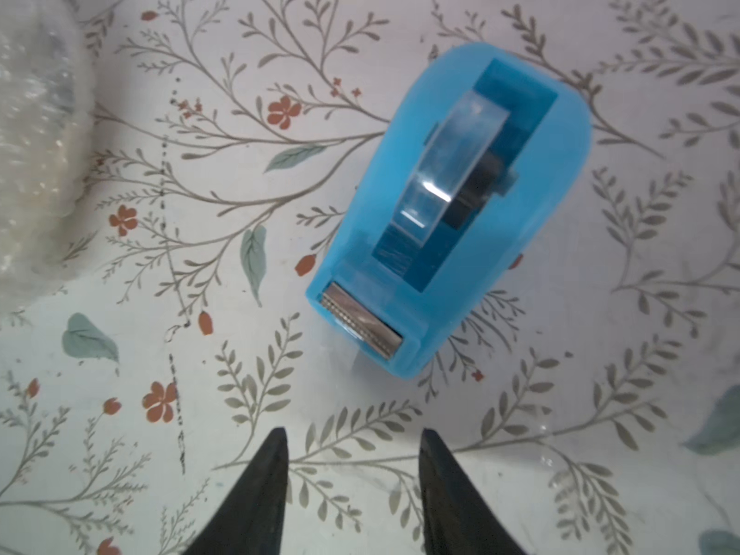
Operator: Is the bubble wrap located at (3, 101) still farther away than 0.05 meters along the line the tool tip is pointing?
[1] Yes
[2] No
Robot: 1
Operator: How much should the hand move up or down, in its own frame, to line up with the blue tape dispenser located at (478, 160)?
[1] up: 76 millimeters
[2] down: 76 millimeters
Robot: 1
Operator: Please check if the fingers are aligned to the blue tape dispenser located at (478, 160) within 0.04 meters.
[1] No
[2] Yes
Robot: 1
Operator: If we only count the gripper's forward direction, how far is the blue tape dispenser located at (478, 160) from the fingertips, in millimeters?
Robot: 18 millimeters
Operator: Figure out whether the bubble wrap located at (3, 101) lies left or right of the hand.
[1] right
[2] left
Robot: 2
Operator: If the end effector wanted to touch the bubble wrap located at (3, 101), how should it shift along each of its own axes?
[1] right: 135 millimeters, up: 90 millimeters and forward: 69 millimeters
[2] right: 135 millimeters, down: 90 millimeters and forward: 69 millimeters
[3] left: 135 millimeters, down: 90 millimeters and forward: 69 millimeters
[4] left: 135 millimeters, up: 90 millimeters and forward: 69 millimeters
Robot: 4
